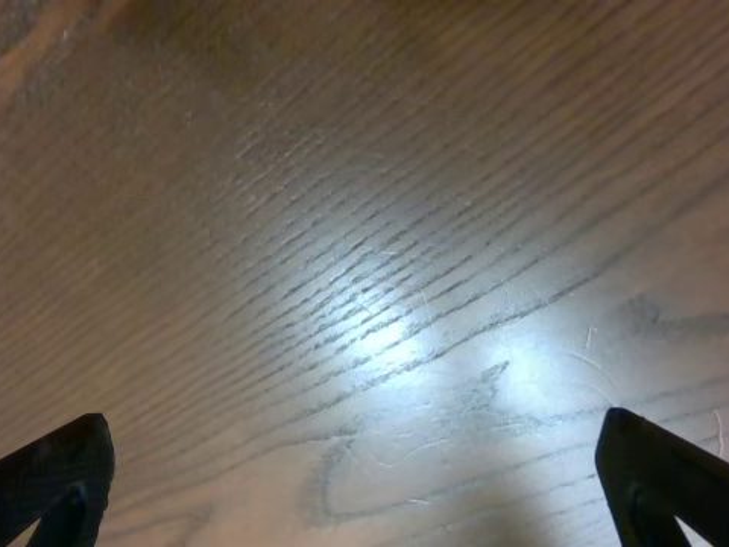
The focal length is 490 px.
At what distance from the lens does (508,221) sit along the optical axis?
173 mm

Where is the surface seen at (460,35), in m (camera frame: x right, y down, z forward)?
(0.029, -0.072, 0.148)

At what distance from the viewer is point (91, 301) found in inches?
7.64

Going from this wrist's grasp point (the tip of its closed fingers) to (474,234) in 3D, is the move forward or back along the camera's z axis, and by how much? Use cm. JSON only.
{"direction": "forward", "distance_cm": 8.0}

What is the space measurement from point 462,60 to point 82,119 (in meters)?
0.127

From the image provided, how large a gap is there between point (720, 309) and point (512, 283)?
77 millimetres

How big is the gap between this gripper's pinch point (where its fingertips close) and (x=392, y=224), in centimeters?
9.6

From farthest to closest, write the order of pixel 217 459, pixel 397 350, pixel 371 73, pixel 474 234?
pixel 217 459
pixel 397 350
pixel 474 234
pixel 371 73

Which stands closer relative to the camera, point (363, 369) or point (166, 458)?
point (363, 369)

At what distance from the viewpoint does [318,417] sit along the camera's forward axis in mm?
214

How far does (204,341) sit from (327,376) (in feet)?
0.172

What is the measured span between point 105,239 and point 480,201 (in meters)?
0.138

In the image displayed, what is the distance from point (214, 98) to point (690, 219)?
0.165 meters

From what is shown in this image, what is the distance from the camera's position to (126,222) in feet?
0.587

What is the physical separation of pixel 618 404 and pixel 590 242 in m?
0.076

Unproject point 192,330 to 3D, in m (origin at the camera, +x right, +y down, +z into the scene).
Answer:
(-0.070, 0.023, 0.198)

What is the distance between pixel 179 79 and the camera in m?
0.157

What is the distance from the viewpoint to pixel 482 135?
0.527ft

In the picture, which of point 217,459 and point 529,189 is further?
point 217,459

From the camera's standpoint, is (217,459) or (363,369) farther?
(217,459)

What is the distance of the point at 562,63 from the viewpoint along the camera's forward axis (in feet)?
0.493

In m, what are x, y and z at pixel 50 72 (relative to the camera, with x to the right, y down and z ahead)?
(-0.103, -0.066, 0.157)

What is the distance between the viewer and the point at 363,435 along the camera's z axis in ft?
0.711

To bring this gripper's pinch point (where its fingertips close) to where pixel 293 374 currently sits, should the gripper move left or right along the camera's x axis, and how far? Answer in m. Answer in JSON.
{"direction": "left", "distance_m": 0.027}

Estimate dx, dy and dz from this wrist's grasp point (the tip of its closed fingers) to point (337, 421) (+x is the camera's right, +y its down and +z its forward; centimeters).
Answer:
(-0.9, 3.0, 12.0)

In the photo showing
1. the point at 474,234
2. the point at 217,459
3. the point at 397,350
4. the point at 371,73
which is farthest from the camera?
the point at 217,459

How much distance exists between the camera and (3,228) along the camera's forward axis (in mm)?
182
